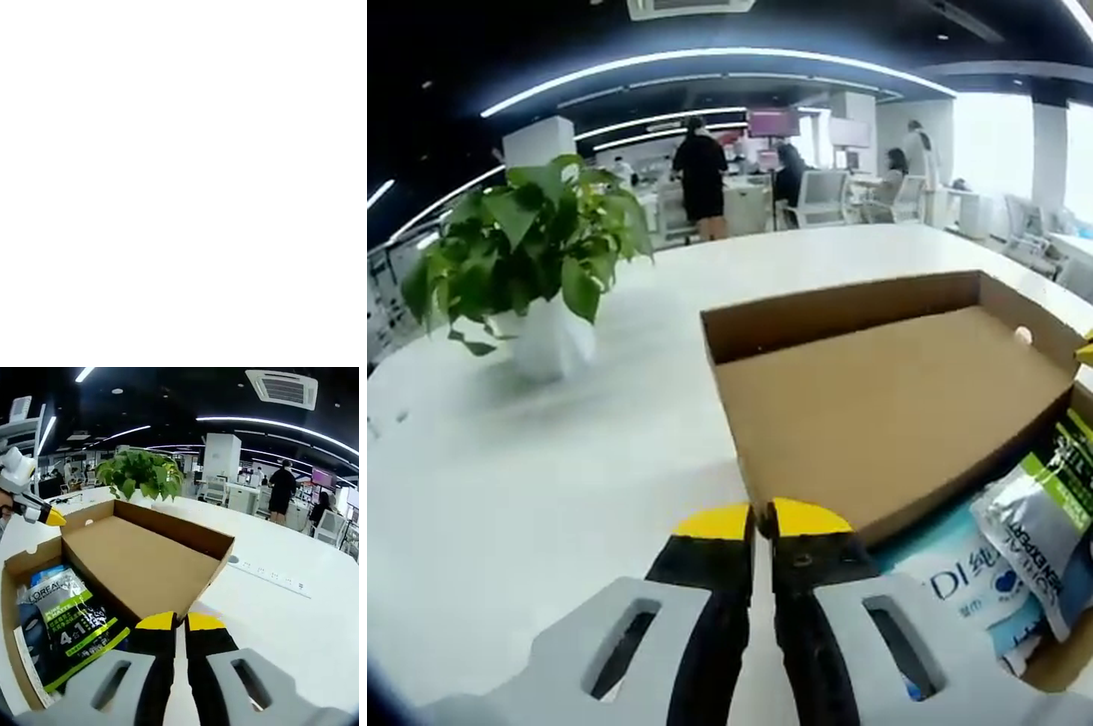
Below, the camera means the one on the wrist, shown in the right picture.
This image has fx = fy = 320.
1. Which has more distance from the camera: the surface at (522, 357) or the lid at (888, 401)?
The surface at (522, 357)
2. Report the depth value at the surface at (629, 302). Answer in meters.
About 0.610 meters
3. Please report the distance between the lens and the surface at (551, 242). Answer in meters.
About 0.305 meters
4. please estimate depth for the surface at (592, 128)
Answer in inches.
About 175.8 inches
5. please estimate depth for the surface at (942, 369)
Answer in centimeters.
About 19.6 centimeters
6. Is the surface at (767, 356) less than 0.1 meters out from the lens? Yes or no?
No
